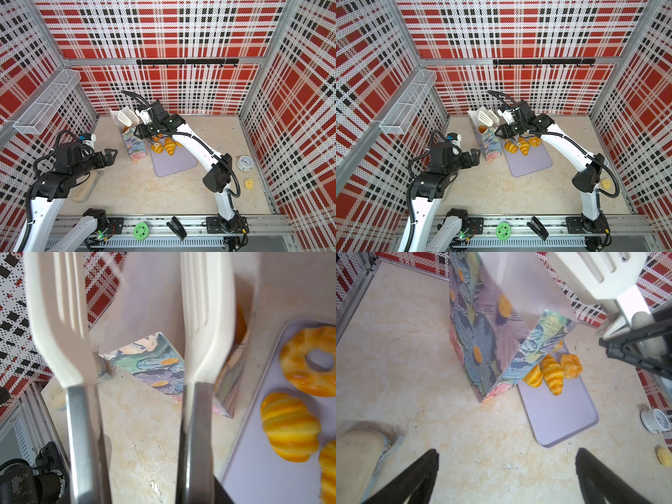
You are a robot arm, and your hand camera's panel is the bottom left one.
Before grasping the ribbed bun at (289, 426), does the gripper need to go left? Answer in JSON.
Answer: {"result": false}
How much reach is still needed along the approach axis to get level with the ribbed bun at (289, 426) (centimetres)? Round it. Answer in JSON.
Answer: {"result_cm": 13}
